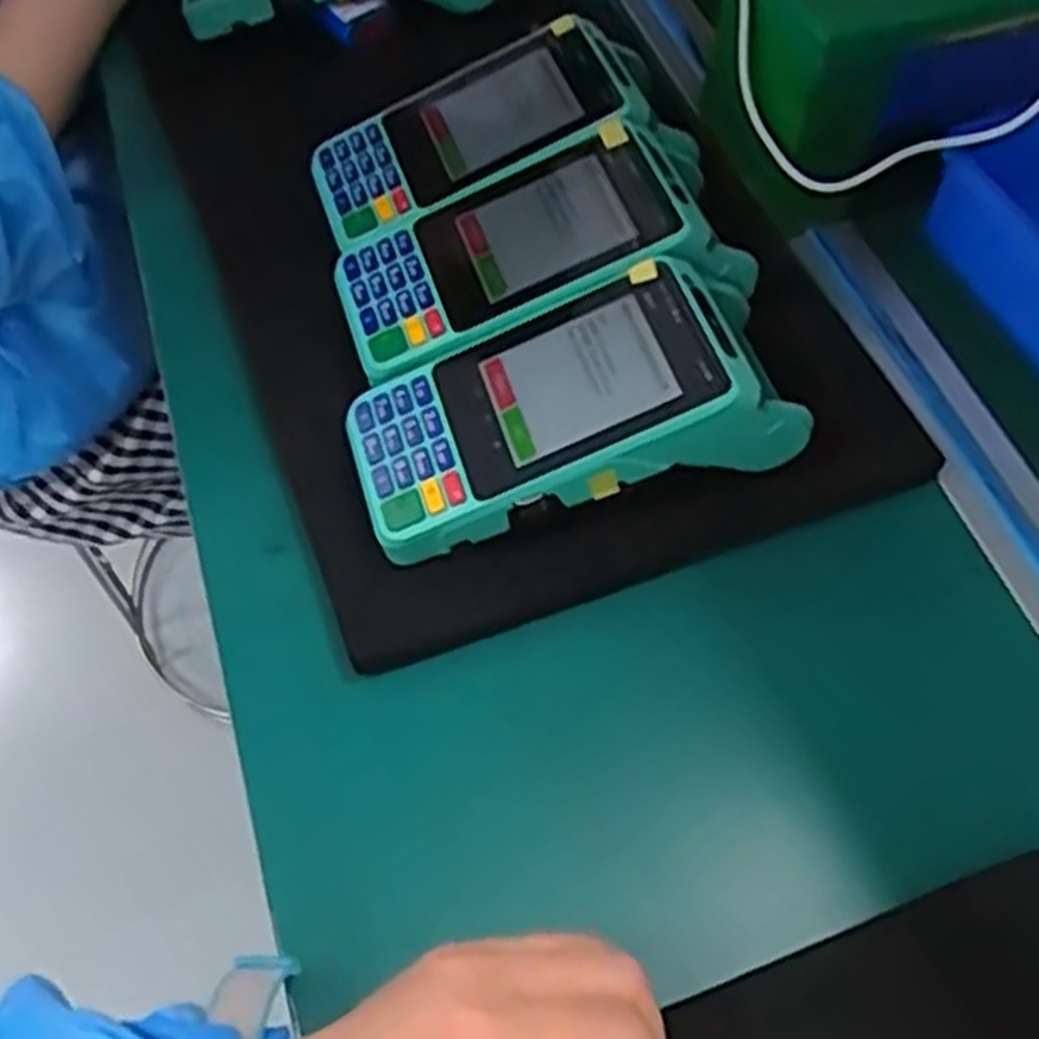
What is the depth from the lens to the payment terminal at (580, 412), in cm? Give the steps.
Edges: (372, 528), (808, 411)
True size across the line of sight ≈ 17.1 cm
Size in the image = √((808 − 372)² + (528 − 411)²) = 451 px
Focal length ≈ 1010 px
Distance from the camera = focal length × true size ÷ size in the image = 1010 × 17.1 ÷ 451 = 38.3 cm
